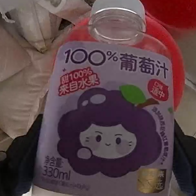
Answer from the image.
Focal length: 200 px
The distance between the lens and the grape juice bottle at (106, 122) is 0.080 m.
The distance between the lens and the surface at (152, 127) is 0.081 m.
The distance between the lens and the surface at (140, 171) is 0.075 m.
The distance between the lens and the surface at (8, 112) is 0.393 m.
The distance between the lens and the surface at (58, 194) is 0.074 m.
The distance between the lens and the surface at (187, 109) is 0.555 m.
